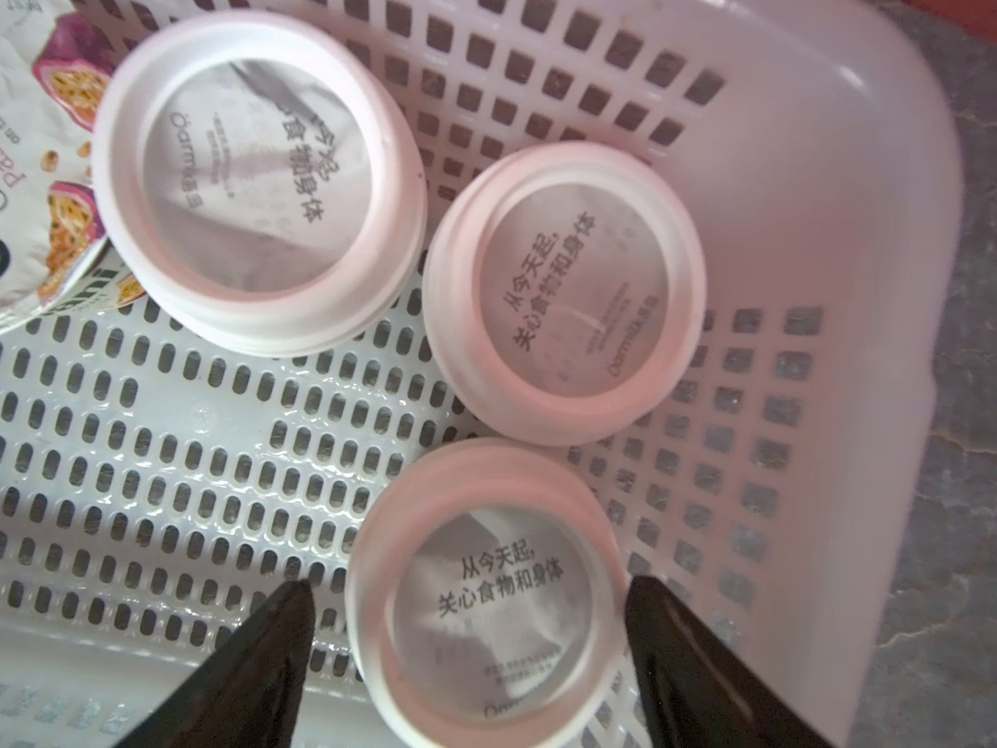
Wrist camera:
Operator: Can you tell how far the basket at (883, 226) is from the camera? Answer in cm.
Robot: Maybe 9.0 cm.
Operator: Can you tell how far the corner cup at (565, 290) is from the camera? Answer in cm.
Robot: Maybe 10.6 cm.
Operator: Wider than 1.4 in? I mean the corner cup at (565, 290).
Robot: yes
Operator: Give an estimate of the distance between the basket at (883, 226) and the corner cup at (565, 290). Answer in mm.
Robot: Just about 67 mm.
